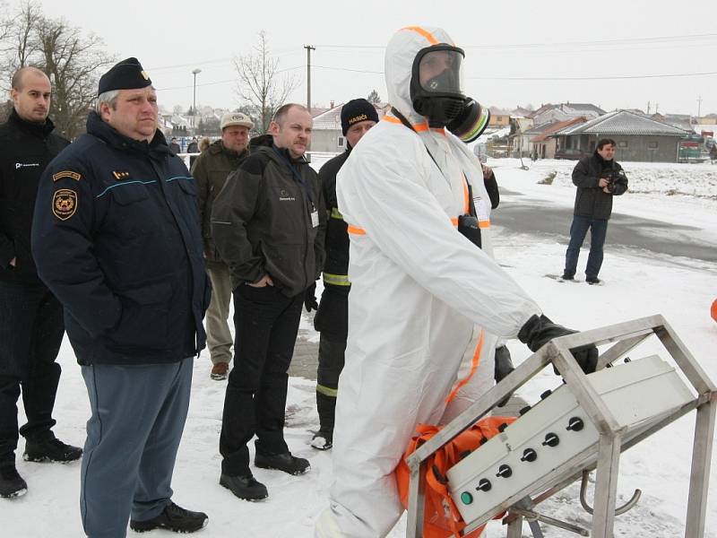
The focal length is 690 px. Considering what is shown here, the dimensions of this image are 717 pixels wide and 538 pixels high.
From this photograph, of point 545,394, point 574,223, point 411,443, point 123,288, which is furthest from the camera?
point 574,223

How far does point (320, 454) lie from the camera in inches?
162

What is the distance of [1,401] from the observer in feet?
11.9

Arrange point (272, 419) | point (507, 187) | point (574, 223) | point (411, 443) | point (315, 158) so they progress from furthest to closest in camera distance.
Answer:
point (315, 158), point (507, 187), point (574, 223), point (272, 419), point (411, 443)

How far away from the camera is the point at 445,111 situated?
98.0 inches

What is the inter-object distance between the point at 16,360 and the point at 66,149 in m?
1.52

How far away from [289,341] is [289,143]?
3.68ft

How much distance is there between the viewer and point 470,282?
2.03 metres

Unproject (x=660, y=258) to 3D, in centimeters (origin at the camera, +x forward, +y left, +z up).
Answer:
(1108, -487, 17)

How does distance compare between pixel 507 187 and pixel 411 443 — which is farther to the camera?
pixel 507 187

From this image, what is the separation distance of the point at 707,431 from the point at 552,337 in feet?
2.08

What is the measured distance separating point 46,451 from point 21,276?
1.02 m

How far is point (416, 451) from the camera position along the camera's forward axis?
2.15 meters

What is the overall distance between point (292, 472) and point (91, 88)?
4648cm

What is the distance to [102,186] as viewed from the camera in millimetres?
2668

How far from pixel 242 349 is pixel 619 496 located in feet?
7.01

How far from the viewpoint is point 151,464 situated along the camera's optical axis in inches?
125

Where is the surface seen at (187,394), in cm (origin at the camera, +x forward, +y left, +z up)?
(320, 80, -58)

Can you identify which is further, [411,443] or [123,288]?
[123,288]

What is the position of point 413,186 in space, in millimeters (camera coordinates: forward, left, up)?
(2256, -181, 273)

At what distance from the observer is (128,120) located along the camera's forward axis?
109 inches

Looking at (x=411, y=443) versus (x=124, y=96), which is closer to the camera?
(x=411, y=443)

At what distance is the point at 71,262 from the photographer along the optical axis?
101 inches
